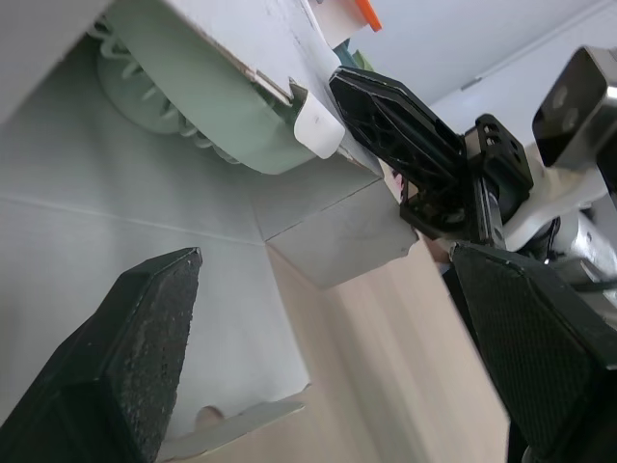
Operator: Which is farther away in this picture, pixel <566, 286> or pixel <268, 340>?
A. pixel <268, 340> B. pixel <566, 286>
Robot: A
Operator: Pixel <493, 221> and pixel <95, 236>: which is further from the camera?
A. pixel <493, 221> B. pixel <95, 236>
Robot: A
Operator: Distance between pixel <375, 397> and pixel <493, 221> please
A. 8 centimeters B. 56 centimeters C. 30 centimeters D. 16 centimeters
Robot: D
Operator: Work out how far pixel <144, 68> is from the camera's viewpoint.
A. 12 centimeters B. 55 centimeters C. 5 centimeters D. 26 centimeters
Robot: A
